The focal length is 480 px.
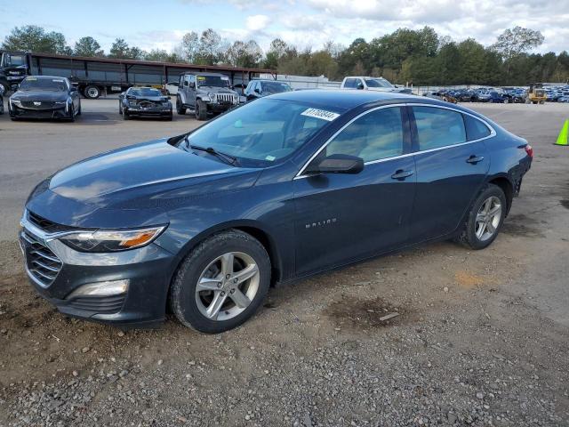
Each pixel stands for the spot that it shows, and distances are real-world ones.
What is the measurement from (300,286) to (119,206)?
180 cm

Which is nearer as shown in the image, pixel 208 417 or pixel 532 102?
pixel 208 417

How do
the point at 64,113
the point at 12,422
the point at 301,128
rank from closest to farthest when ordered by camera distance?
the point at 12,422, the point at 301,128, the point at 64,113

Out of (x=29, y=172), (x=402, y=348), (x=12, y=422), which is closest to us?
(x=12, y=422)

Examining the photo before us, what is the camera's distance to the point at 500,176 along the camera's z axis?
5027 millimetres

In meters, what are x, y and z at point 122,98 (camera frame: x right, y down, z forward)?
(-6.91, -4.90, 20.38)

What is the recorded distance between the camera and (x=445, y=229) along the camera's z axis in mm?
4676

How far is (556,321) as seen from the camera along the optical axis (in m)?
3.71

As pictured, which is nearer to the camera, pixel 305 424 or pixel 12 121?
pixel 305 424

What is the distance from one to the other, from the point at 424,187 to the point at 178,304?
2.40m

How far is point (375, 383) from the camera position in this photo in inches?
113

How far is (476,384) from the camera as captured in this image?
2893mm

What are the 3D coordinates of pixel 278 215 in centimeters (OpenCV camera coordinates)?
(-4, 2, 333)

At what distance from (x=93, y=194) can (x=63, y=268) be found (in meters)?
0.51

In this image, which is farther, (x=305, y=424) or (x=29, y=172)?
(x=29, y=172)

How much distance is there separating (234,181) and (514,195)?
360 cm

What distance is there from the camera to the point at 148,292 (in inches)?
114

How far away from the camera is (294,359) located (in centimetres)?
307

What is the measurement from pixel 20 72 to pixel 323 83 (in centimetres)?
3367

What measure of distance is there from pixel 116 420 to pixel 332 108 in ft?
8.94

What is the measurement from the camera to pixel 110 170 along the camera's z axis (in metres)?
3.48

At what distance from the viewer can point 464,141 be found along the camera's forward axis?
4719mm

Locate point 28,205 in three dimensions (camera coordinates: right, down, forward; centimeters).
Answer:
(-175, -5, 327)
